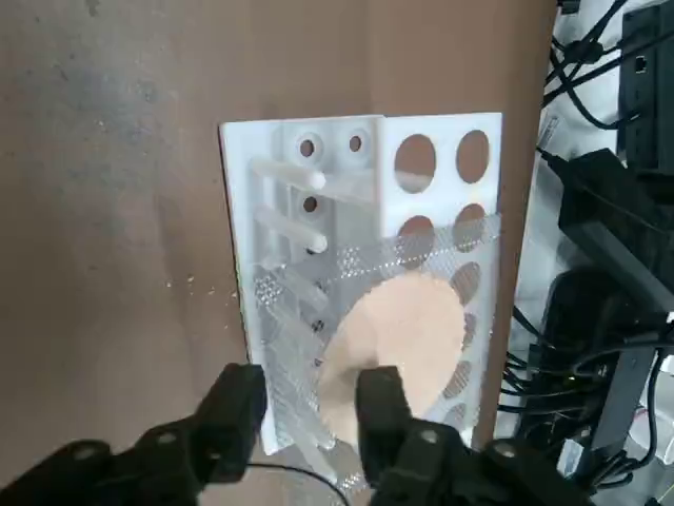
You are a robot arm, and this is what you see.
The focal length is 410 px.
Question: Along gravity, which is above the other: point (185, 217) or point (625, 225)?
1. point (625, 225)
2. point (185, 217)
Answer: 1

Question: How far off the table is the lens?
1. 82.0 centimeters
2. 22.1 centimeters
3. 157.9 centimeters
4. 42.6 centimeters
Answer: 2

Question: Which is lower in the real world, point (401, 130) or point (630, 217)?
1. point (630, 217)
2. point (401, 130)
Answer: 1

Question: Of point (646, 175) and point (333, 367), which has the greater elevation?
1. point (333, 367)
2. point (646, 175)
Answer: 1

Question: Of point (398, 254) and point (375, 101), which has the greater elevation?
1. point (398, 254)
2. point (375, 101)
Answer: 1

